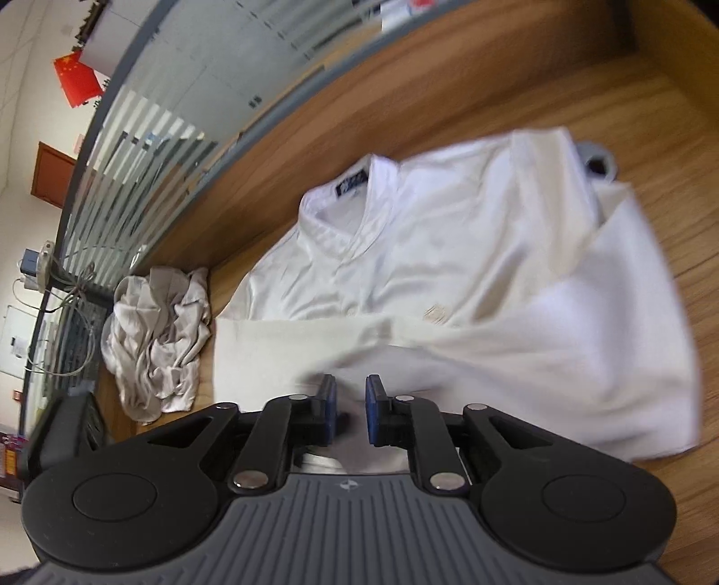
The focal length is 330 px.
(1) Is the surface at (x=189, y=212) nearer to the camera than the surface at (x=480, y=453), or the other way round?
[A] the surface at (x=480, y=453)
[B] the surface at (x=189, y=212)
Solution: [A]
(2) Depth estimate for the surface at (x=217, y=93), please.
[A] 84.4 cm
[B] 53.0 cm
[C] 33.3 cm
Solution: [C]
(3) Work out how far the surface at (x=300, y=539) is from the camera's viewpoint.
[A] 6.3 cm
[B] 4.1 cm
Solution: [B]
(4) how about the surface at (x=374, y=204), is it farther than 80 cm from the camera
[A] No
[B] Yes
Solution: [A]
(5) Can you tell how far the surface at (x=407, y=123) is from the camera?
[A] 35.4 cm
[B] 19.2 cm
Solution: [A]
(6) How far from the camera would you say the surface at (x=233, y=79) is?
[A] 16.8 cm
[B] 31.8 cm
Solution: [B]
